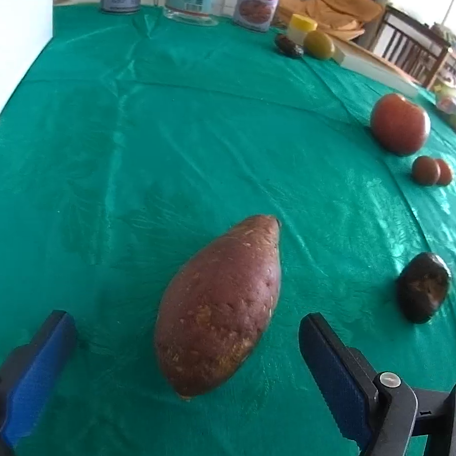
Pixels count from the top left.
To be horizontally centred in the photo, the big red tomato at x=400, y=123 would need to move left.
Left/right direction to push the sweet potato to the big red tomato at x=400, y=123: right.
If the robot picked up the sweet potato, it would carry it to the green fruit at x=317, y=44 by moving it to the right in the frame.
